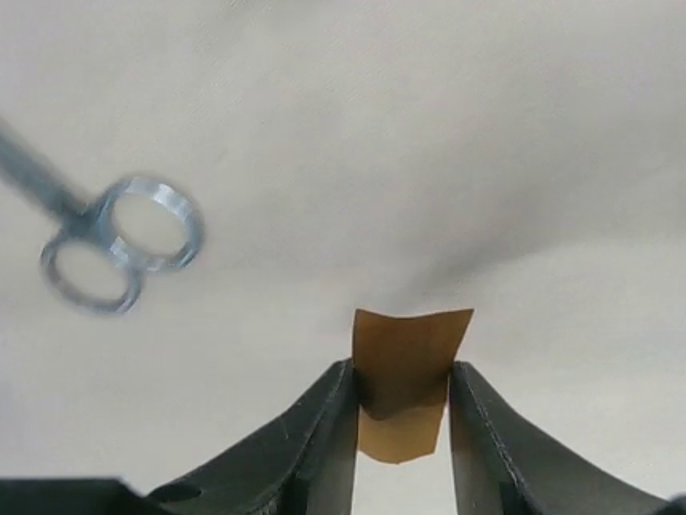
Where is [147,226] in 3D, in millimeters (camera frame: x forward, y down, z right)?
(183, -8, -54)

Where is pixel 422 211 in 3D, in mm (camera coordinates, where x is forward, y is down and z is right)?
(170, -12, 22)

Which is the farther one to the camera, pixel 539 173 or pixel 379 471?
pixel 379 471

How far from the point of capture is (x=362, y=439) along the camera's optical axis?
0.504 feet

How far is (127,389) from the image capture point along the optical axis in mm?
218

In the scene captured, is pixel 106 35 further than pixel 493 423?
Yes

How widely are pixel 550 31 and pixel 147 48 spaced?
3.68 inches

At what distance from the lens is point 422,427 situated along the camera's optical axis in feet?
0.499

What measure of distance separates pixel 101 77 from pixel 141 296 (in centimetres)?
6.5

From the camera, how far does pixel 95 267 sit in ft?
0.633

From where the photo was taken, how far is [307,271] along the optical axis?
18.4 cm

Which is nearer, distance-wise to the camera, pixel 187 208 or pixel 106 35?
pixel 106 35

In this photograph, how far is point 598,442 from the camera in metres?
0.207

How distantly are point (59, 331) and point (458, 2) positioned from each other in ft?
0.510

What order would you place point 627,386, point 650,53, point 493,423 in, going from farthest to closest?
1. point 627,386
2. point 650,53
3. point 493,423

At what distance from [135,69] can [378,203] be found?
67 mm

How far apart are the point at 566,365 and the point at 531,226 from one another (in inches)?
2.07

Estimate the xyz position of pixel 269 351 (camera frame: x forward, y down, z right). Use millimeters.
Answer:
(202, 30, -23)

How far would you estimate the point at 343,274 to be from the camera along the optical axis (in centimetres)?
18.3

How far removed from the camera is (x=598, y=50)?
14.2cm

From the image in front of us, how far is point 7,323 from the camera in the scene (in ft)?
0.685

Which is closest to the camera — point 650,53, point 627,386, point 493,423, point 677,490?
point 493,423

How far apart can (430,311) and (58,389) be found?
0.132 metres
